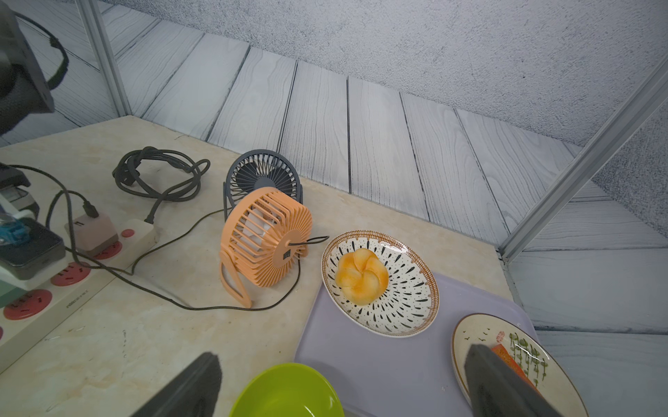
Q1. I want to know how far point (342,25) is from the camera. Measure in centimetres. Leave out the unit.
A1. 55.2

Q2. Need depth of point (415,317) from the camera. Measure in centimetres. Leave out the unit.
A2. 34.7

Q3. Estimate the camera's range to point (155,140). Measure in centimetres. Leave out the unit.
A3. 58.5

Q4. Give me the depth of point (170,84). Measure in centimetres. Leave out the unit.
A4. 64.5

